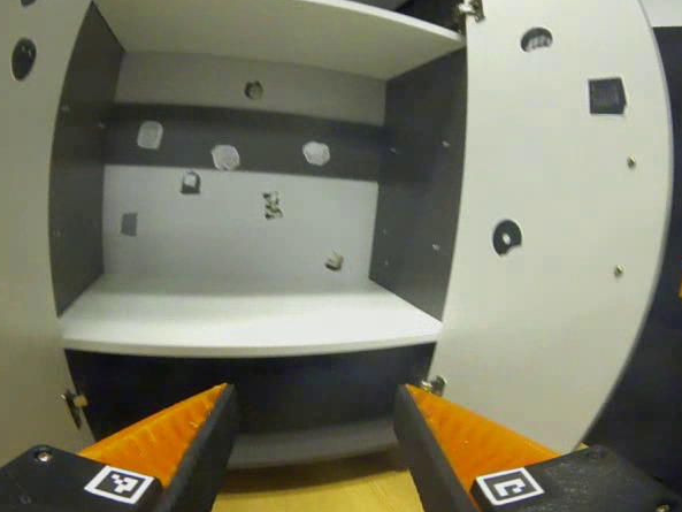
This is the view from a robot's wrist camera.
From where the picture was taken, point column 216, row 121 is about 21in away.
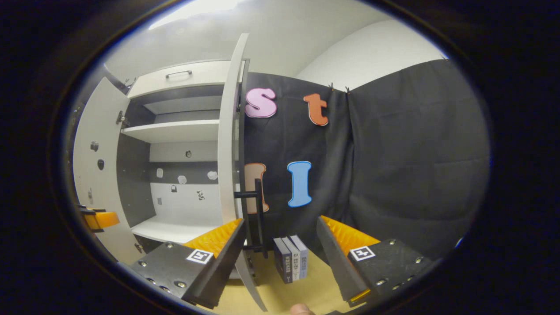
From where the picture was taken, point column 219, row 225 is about 22in away.
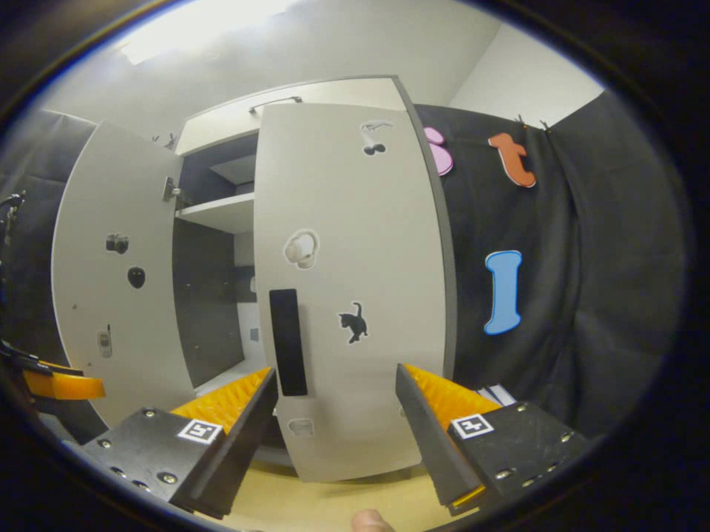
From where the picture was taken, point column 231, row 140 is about 14in away.
